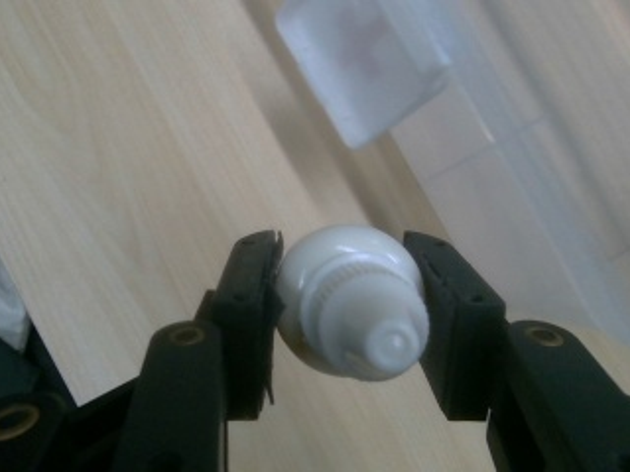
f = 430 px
What's the actual width across the small bottle? Report lengths in millimeters.
Answer: 27 millimetres
